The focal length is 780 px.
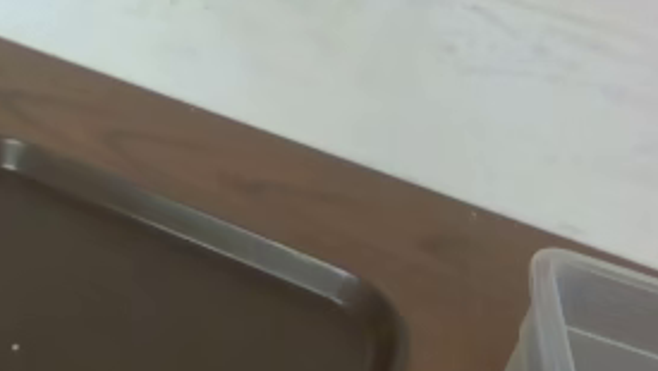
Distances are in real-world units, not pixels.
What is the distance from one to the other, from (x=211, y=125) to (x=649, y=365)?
1.200ft

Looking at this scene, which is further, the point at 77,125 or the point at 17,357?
the point at 77,125

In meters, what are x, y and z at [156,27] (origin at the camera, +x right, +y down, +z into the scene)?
(-0.141, -0.128, 0.621)

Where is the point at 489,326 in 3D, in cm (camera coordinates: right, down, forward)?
(9.2, 8.4, 47.7)

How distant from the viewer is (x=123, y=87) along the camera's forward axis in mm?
628

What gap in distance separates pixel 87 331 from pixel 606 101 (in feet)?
1.312

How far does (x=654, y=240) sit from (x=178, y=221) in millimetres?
361

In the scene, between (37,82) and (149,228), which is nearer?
(149,228)

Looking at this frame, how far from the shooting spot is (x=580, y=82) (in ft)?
1.904

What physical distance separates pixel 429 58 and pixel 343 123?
82 mm

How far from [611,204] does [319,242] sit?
9.30 inches

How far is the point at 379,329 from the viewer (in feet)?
1.399

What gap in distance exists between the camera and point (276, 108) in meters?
0.628

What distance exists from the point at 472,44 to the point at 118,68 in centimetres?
28.4

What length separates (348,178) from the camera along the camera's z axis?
23.73 inches

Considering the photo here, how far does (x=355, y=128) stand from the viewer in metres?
0.623

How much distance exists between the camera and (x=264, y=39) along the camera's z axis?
609 millimetres

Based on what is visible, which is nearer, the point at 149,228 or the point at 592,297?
the point at 592,297

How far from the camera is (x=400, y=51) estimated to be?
59.5cm

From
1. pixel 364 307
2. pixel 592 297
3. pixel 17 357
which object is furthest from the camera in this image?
pixel 364 307

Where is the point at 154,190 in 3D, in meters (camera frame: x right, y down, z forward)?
(-0.114, 0.003, 0.496)

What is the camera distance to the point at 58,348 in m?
0.341

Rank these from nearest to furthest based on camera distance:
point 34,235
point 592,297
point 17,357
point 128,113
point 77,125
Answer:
point 17,357 → point 592,297 → point 34,235 → point 77,125 → point 128,113
